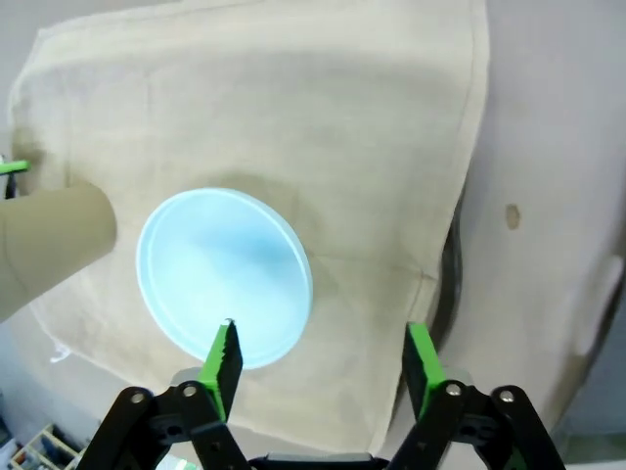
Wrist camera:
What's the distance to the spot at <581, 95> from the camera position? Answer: 0.170m
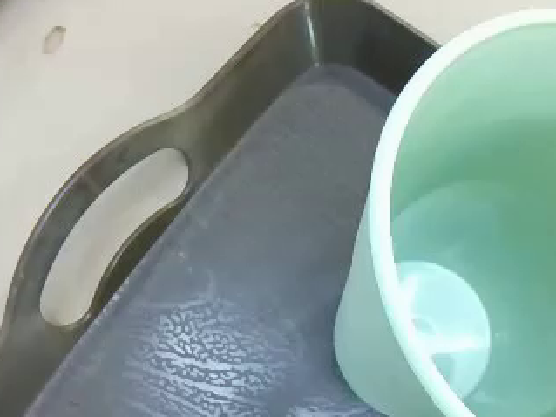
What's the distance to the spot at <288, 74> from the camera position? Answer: 0.276m
